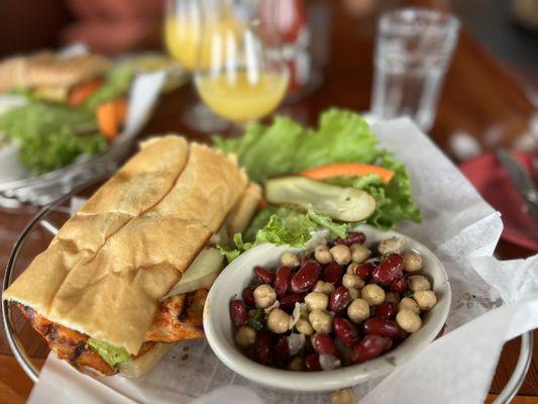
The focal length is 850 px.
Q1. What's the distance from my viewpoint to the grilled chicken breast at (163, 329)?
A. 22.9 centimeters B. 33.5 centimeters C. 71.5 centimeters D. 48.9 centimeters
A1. D.

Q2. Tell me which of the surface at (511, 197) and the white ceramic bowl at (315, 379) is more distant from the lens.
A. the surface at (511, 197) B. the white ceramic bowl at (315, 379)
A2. A.

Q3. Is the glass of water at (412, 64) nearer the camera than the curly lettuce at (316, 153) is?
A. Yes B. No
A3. B.

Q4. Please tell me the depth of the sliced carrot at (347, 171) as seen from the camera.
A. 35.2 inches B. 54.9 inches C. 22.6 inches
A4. C.

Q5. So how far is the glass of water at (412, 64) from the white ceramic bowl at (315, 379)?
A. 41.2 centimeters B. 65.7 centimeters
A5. A.

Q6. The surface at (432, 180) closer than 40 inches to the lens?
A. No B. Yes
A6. B.

